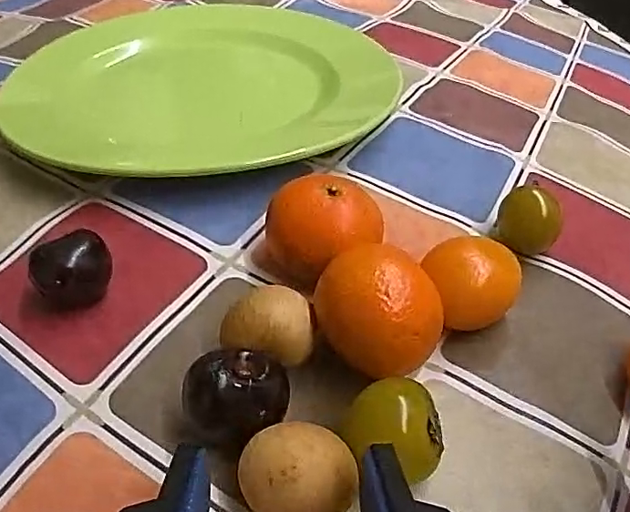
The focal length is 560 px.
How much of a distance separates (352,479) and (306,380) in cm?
4.5

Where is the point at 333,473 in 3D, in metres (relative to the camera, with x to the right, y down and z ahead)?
(0.005, 0.050, 0.122)

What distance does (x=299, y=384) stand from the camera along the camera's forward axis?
0.543 ft

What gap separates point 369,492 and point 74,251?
122 mm

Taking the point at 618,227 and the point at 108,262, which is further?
the point at 618,227

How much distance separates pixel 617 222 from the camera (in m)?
0.25

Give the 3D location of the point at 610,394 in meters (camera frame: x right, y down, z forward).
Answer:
(0.103, 0.045, 0.170)

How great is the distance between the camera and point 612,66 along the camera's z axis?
1.422 ft

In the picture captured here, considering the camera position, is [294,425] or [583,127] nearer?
[294,425]

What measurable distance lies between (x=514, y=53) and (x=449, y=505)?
1.221 feet

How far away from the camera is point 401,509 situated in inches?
3.66

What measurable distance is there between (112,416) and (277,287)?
0.202 feet

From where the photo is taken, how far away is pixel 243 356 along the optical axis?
0.465 feet

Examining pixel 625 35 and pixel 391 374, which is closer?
pixel 391 374

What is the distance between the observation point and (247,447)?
0.419 ft

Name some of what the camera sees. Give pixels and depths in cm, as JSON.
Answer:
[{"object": "green plate", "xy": [200, 86], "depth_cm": 29.8}]

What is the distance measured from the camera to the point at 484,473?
0.15 m

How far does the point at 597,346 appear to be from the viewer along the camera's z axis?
186 millimetres
